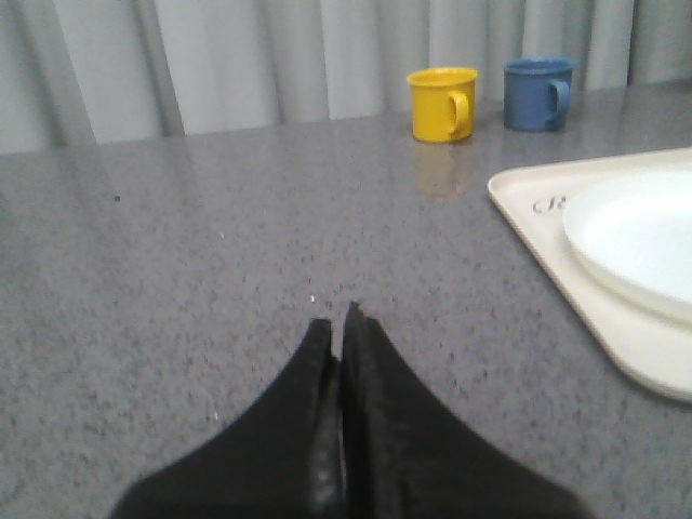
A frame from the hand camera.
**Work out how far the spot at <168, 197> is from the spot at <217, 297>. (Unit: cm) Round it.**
The distance is about 21 cm.

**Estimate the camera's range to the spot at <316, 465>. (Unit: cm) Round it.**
Around 7 cm.

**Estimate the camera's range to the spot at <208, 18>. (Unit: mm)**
It's 659 mm away.

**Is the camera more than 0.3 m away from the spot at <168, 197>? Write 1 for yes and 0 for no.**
1

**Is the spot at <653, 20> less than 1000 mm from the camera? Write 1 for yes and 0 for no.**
1

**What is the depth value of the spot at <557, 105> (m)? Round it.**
The depth is 0.56 m.

